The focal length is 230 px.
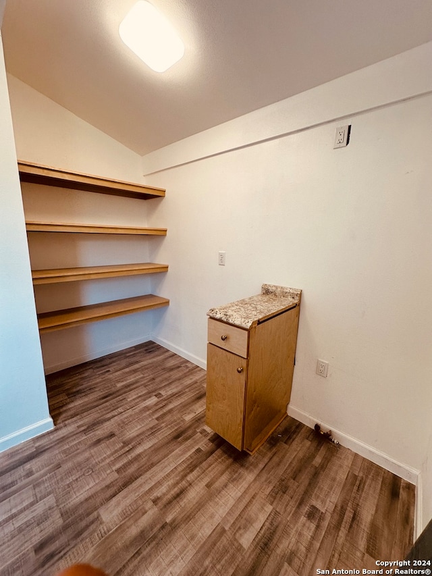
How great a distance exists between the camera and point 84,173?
6.07 ft

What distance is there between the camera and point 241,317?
1228 millimetres

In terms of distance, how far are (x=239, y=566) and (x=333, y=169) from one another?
195 cm

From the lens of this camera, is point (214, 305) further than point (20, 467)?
Yes

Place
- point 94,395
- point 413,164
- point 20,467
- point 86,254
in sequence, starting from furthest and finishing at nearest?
point 86,254 > point 94,395 > point 20,467 > point 413,164

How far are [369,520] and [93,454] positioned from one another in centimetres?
150

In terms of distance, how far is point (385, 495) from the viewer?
1.21 meters

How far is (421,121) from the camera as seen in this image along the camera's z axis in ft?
3.58

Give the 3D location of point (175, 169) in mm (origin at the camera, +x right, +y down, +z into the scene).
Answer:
(-392, -1153, 2283)

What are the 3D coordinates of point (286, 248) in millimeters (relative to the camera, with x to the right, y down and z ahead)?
(490, -272, 1623)

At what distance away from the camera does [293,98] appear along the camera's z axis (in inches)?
56.4

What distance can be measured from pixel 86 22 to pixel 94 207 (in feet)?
4.46

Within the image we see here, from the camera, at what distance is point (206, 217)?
6.88ft

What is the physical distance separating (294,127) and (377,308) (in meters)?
1.19

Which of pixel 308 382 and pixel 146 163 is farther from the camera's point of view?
pixel 146 163

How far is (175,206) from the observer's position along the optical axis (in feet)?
7.79

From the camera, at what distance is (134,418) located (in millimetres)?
1711

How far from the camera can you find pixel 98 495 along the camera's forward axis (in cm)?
119

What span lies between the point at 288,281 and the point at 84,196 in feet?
6.80

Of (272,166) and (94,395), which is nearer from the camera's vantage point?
(272,166)

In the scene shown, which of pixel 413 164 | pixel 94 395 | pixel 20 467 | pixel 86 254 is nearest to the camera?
pixel 413 164

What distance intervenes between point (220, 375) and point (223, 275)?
93 centimetres

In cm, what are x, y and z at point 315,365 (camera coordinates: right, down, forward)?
(68, 53, 159)
